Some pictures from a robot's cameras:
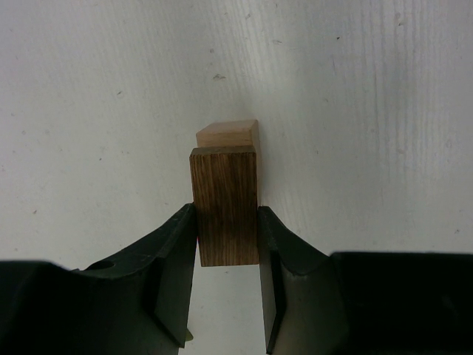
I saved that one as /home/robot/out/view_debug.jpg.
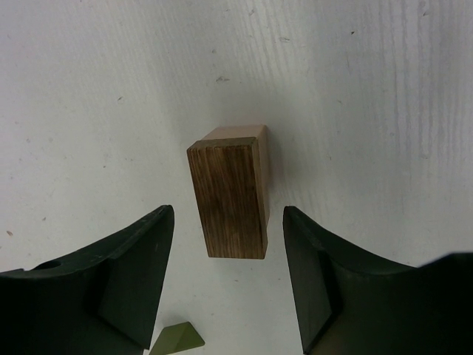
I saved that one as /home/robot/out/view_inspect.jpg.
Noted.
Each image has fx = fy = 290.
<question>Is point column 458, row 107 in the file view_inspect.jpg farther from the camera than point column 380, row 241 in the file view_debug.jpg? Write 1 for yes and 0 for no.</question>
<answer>0</answer>
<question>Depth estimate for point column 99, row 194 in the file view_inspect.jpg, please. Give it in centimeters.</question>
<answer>Approximately 20.2 cm</answer>
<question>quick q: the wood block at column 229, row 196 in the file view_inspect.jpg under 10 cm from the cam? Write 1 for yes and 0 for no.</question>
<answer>0</answer>
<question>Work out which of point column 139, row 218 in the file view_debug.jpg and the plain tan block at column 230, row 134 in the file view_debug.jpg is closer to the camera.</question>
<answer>The plain tan block at column 230, row 134 in the file view_debug.jpg</answer>
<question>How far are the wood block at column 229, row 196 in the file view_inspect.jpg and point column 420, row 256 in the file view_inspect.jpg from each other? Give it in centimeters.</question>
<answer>Approximately 12.7 cm</answer>
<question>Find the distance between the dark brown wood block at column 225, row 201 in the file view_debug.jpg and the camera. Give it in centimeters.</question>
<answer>Approximately 13.1 cm</answer>
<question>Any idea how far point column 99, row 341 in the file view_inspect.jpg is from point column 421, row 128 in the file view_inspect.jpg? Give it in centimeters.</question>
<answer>Approximately 16.0 cm</answer>
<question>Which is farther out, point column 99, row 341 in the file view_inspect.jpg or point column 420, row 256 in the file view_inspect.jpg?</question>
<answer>Point column 420, row 256 in the file view_inspect.jpg</answer>
